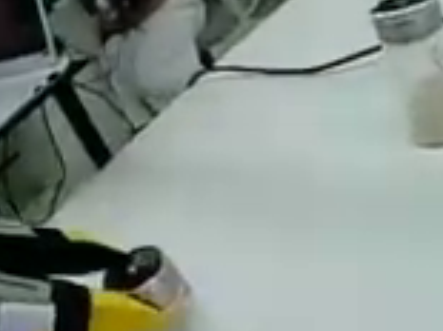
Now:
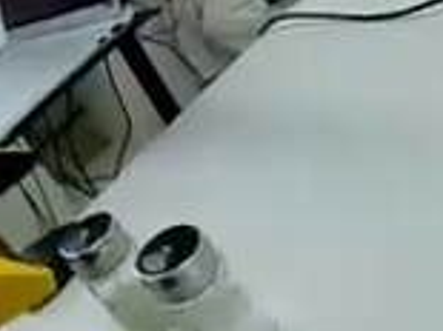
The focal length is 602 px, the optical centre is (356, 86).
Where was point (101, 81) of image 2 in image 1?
[37, 127]
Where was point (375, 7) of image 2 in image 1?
[294, 62]
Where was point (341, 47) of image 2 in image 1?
[260, 100]
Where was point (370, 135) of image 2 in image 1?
[284, 183]
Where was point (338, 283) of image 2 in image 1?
[251, 318]
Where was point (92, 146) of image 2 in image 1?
[27, 190]
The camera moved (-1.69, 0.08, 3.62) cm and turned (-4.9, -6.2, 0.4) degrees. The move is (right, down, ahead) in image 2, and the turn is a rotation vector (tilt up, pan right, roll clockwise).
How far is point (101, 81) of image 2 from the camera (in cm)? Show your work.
In image 1: (37, 127)
Lens distortion: too large to triangulate
Depth ≈ 216.4 cm
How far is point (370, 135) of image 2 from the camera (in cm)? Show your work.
In image 1: (284, 183)
Lens distortion: small
Without the rotation = (284, 183) rotated by (4.9, 6.2, -0.4) degrees = (350, 131)
Disparity in x = 350 - 370 = -20 px
Pixels from centre = 350 - 356 = -6 px
Depth = (focal length * move right - pixels from centre * move ahead) / disparity = (602 * (-1.69) - (-6) * 3.62) / (-20) = (-1017.38 - (-21.72)) / (-20) = -995.66 / (-20) = 49.8 cm
